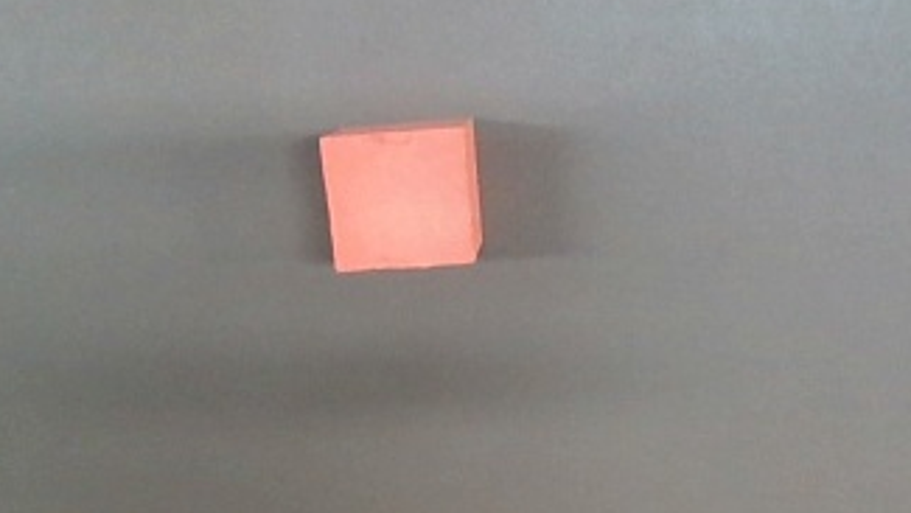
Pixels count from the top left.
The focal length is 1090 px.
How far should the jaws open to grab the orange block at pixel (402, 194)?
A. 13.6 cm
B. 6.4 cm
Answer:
B
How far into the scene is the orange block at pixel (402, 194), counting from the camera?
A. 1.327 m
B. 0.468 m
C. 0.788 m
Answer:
B
